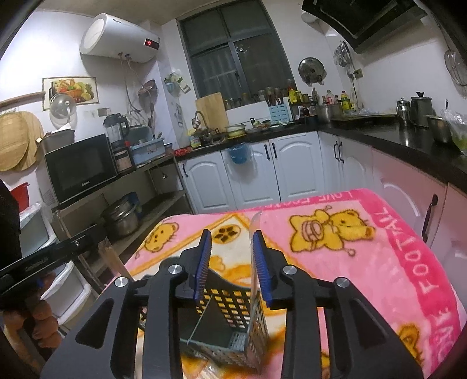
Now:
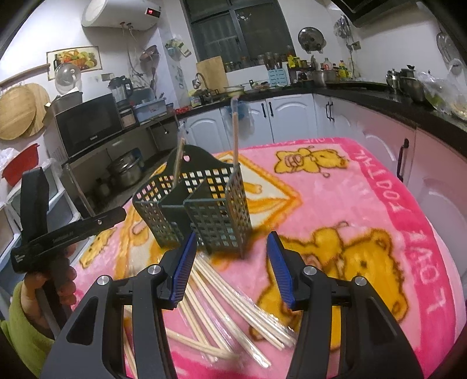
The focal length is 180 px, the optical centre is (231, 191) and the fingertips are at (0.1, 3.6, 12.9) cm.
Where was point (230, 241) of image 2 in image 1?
[245, 364]
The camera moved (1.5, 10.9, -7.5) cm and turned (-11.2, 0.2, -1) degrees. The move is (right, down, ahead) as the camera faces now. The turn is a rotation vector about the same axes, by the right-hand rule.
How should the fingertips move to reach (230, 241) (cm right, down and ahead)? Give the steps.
Match in image 1: (245, 364)
Lens distortion: too large to triangulate
Estimated depth ≈ 25.4 cm
Right of the camera ≈ -0.2 cm
Down from the camera ≈ 7.3 cm
Offset = (right, down, depth) - fingertips = (-0.2, 7.3, 25.4) - (0.1, 3.6, 12.9) = (-0.3, 3.7, 12.5) cm
Would closing now pinch that exact spot? no
